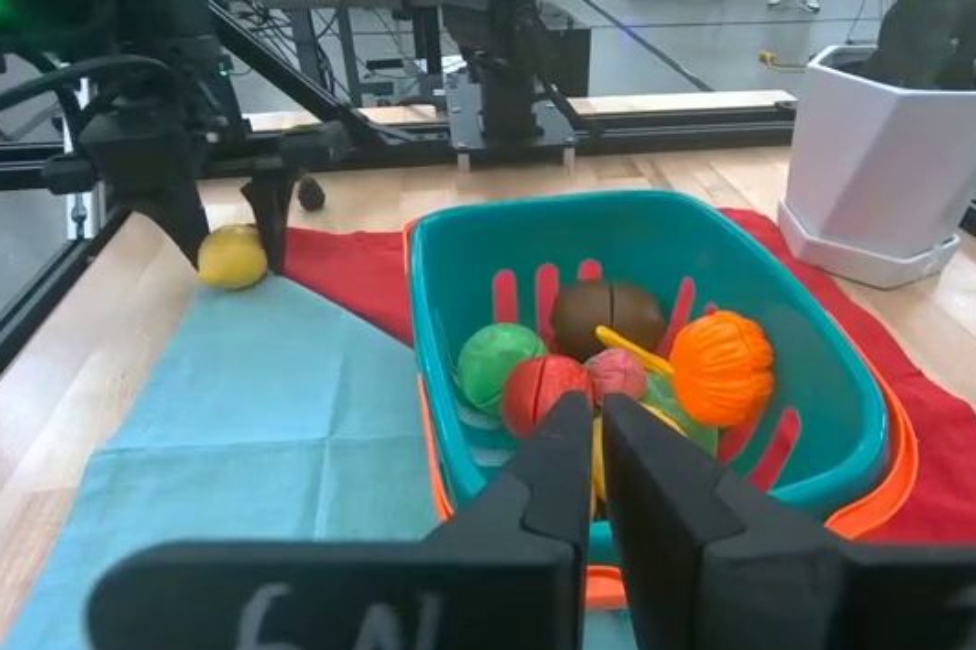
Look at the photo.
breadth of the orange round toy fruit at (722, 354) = 4.1 centimeters.
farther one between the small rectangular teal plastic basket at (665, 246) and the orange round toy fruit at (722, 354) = The small rectangular teal plastic basket.
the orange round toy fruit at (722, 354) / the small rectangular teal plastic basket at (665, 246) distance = 10.6 centimeters.
